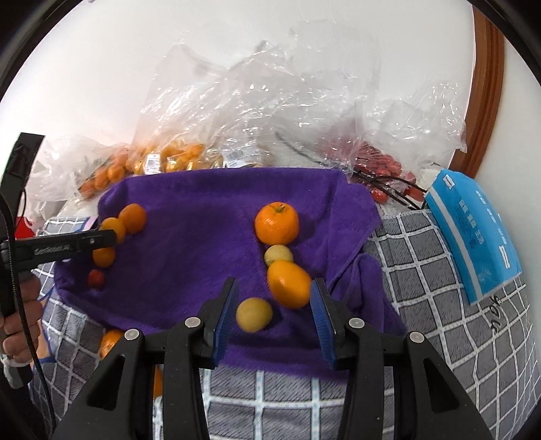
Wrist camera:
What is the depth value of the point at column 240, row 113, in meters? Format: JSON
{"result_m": 0.245}
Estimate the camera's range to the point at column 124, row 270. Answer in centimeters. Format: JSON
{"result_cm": 19.3}
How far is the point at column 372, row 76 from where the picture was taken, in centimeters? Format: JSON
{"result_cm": 14.9}
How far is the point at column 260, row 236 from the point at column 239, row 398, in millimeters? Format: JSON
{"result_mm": 146}
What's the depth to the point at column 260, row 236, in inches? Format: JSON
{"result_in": 7.9}
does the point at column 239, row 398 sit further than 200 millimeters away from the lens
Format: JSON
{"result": false}
